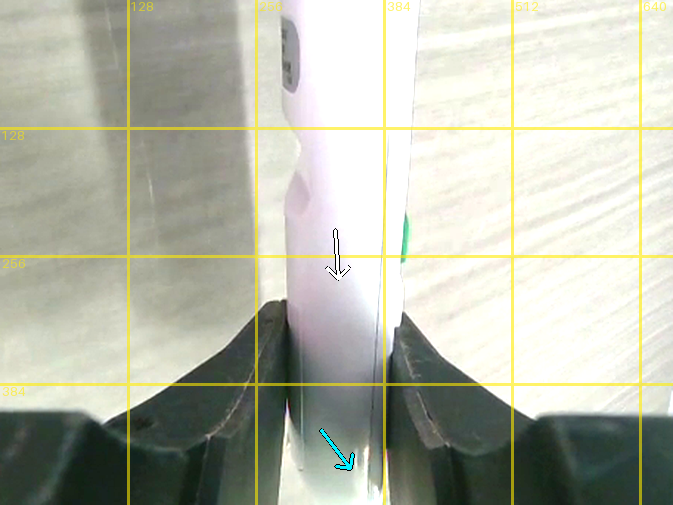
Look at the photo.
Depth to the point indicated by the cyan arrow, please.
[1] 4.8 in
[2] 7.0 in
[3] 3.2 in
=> 1
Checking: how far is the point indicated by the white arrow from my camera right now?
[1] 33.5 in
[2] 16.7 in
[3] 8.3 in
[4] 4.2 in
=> 4
